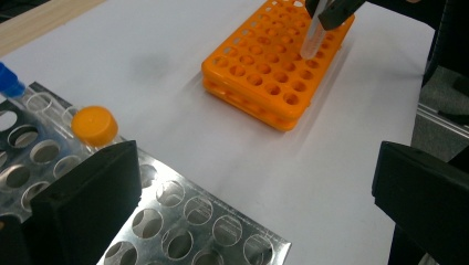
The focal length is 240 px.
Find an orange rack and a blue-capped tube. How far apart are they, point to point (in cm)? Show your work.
Orange rack: pixel (271, 77), depth ≈ 27.0 cm
Blue-capped tube: pixel (10, 83), depth ≈ 14.8 cm
Offset across the image ≈ 18.3 cm
Depth offset = 27.0 - 14.8 = 12.2 cm
Straight-line distance = √(offset across the image² + depth offset²) = √(18.3² + 12.2²) = 22.0 cm
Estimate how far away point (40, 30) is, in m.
0.368
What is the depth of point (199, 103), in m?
0.303
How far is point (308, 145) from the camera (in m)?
0.288
